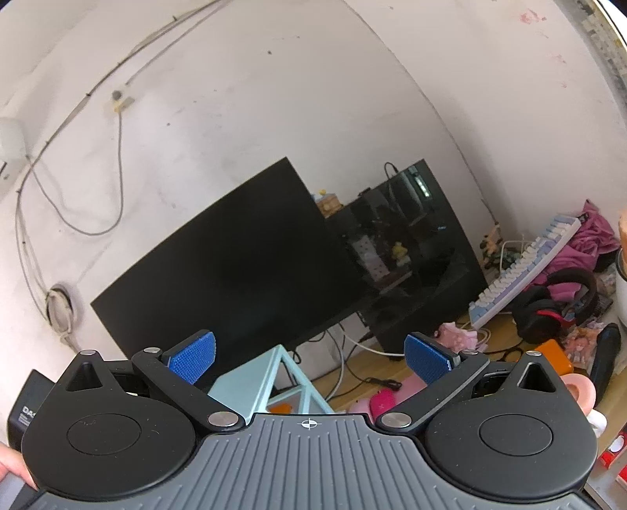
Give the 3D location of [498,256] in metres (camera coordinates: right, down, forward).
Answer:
(0.560, -0.021, 0.745)

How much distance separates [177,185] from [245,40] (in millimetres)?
577

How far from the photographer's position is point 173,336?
0.60 metres

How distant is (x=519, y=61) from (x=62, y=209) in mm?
1531

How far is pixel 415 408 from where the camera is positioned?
0.198ft

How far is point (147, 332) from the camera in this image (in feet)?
1.94

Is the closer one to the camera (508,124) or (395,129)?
(508,124)

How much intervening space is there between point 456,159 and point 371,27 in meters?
0.59

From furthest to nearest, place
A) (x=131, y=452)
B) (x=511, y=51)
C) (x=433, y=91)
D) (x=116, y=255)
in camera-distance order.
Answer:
(x=116, y=255) > (x=433, y=91) > (x=511, y=51) > (x=131, y=452)

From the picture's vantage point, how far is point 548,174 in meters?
0.54

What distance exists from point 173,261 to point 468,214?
908mm

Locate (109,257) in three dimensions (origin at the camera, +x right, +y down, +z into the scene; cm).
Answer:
(-71.9, -2.1, 87.5)

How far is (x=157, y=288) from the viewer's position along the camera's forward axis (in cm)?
57.8

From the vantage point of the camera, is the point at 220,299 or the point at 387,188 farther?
the point at 387,188

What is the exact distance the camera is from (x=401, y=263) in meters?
0.76

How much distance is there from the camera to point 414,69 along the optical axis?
792 millimetres

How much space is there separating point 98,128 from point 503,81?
4.305 feet

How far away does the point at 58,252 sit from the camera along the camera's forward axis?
863 mm

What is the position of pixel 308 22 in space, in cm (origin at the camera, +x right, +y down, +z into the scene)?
(-0.5, -86.9, 80.1)

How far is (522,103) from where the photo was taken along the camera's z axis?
0.49m

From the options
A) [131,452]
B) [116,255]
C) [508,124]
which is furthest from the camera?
[116,255]

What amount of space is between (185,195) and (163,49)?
610 millimetres
